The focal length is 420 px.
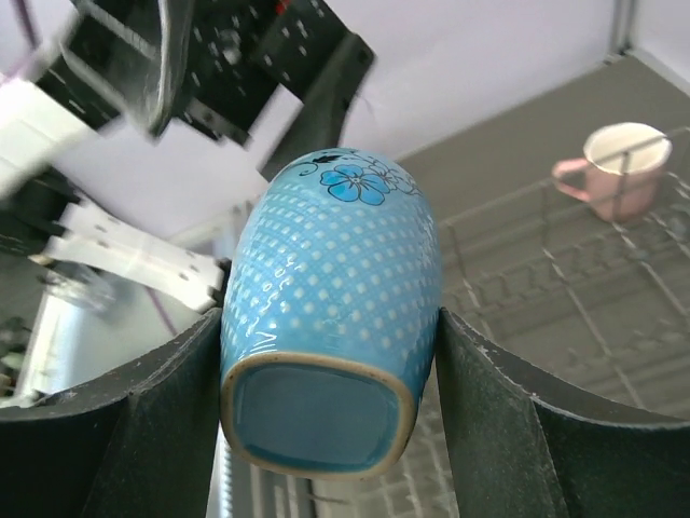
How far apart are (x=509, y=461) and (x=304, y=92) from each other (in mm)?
219

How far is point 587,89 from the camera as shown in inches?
28.08

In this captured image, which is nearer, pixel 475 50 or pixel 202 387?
pixel 202 387

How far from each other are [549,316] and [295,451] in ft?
1.639

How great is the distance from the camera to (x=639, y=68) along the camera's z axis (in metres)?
0.696

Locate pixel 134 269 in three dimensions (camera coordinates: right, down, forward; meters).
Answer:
(-0.256, 0.008, 0.511)

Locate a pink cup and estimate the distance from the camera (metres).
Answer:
[615,167], 0.507 metres

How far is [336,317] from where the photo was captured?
0.338 ft

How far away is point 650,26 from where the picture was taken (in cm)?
69.8

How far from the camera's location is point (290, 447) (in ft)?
0.367

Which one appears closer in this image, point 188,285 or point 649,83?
point 188,285

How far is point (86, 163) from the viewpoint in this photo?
29.87 inches

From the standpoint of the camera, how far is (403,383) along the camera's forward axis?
0.337ft

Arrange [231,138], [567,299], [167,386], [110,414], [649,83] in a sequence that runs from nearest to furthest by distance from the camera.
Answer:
[110,414] → [167,386] → [231,138] → [567,299] → [649,83]

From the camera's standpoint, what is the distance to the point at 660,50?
2.280ft

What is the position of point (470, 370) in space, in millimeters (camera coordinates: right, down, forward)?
(32, 27, 106)

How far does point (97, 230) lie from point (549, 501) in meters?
0.526

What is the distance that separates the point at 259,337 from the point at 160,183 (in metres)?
0.813
